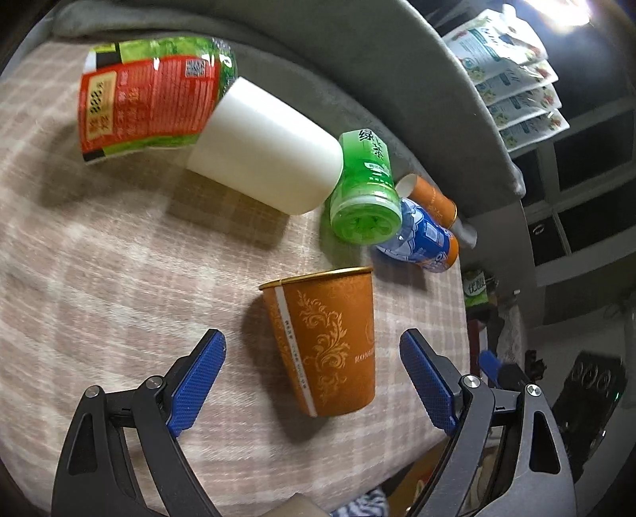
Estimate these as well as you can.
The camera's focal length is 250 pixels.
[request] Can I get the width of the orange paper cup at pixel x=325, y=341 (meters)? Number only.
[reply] 0.055
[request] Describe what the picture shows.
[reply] An open gripper with blue pads faces an orange patterned paper cup, with a red and green package, a white cylinder and several bottles lying behind it.
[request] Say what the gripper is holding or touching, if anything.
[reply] Nothing; the jaws are open
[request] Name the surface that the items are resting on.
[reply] A beige and white plaid cloth
